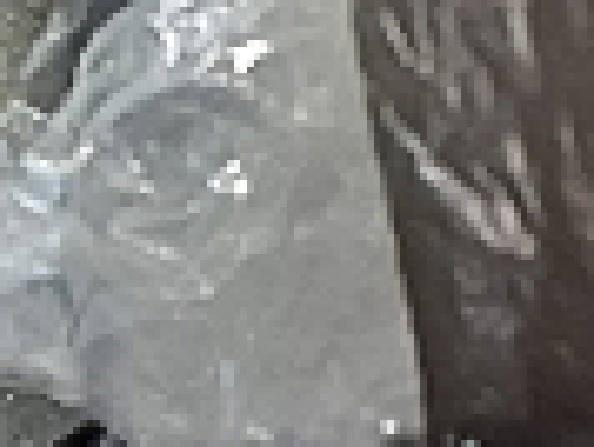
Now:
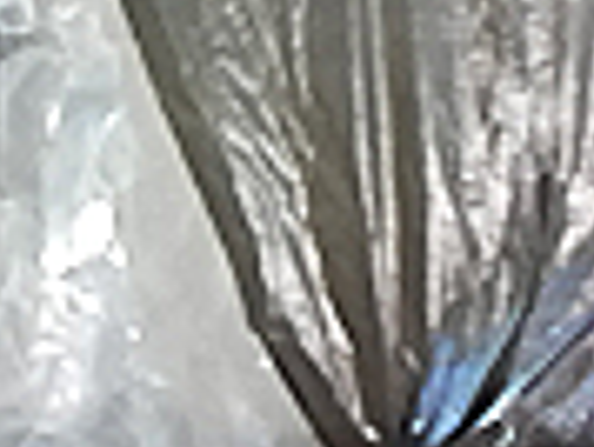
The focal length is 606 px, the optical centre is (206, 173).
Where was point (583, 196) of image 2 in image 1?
out of view
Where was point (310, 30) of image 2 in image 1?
out of view
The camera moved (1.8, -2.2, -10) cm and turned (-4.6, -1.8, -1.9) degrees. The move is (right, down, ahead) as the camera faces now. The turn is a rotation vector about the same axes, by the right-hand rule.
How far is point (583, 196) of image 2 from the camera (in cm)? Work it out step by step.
Same point in image 1: out of view, so can't triangulate
Depth by eye ≈ 12.7 cm
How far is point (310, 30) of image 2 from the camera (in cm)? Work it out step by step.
Same point in image 1: out of view, so can't triangulate
Depth by eye ≈ 13.2 cm
